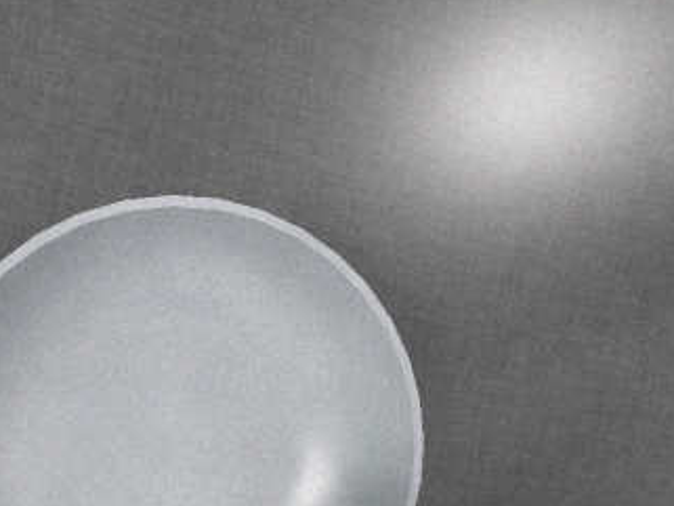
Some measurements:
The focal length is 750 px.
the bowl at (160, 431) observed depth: 23.3 cm
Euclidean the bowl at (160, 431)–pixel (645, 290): 19.6 cm
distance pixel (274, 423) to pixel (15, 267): 10.3 cm
